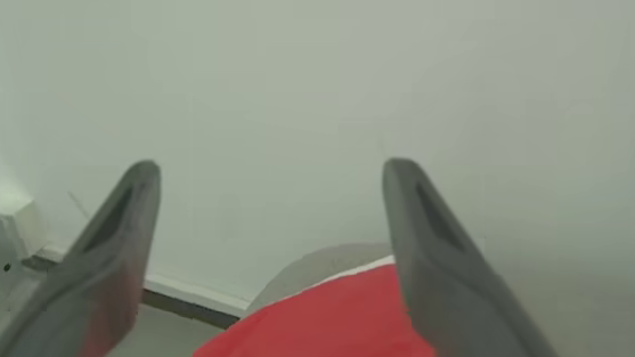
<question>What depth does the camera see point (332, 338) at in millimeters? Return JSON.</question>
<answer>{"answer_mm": 399}</answer>
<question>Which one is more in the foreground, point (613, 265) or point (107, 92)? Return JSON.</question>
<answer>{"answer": "point (613, 265)"}</answer>
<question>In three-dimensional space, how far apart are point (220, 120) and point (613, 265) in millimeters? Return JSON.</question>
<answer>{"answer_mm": 400}</answer>
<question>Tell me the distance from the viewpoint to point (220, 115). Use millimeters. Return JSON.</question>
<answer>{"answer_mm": 593}</answer>
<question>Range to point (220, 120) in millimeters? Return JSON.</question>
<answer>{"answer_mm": 595}</answer>
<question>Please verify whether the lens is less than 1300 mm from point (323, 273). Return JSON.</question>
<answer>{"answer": true}</answer>
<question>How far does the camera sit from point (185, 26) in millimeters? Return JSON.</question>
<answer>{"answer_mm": 561}</answer>
